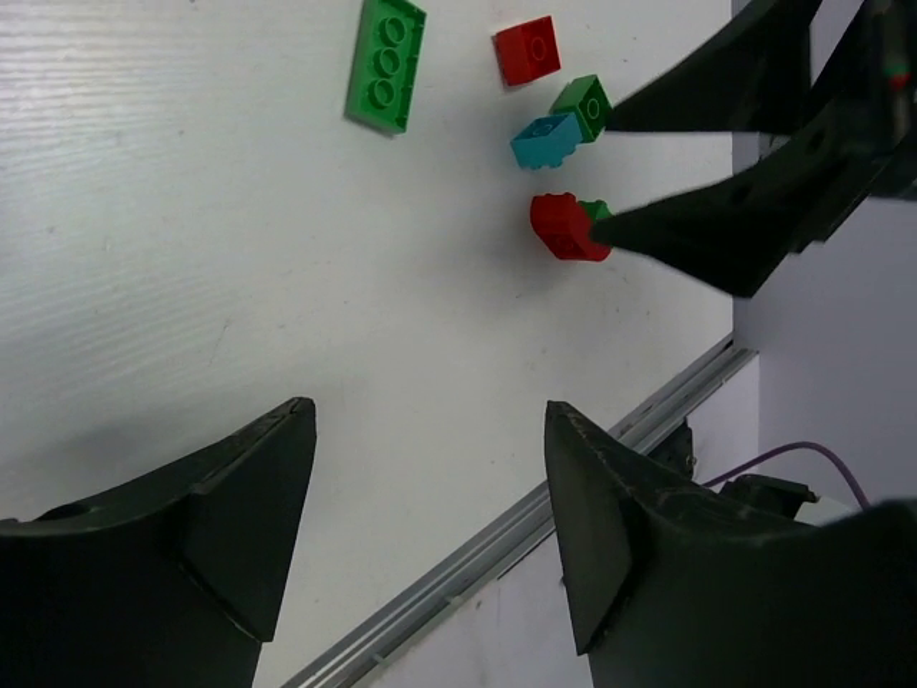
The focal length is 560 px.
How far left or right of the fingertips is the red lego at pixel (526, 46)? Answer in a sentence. It comes to 51mm right.
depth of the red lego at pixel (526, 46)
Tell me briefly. About 336mm.
